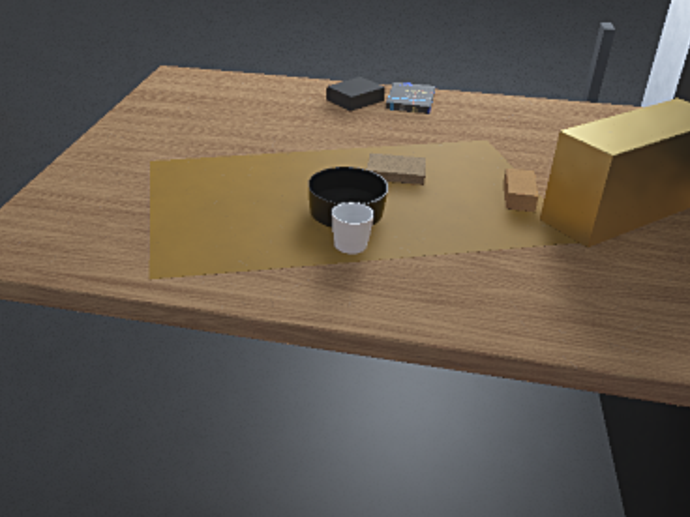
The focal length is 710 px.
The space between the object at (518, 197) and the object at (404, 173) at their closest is 11.0 cm.
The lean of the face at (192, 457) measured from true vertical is 90°.
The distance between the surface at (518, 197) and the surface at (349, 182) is 22.4 cm.
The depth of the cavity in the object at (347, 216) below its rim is 4.2 cm.
